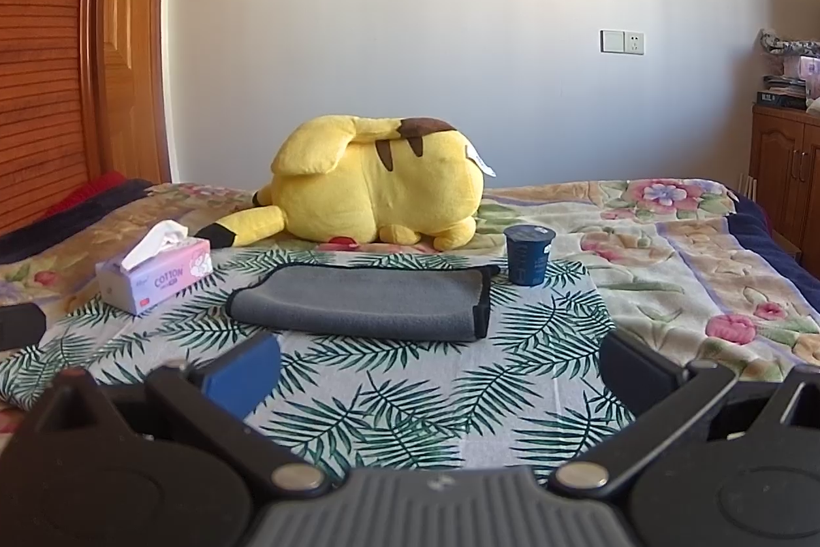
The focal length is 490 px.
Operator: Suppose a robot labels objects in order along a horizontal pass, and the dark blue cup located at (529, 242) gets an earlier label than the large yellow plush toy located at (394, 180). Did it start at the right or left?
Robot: right
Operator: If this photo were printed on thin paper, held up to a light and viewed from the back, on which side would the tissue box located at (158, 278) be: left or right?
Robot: right
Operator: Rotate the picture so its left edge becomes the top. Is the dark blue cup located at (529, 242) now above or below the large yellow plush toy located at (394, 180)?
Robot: below
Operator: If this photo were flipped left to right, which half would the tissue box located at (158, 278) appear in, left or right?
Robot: right
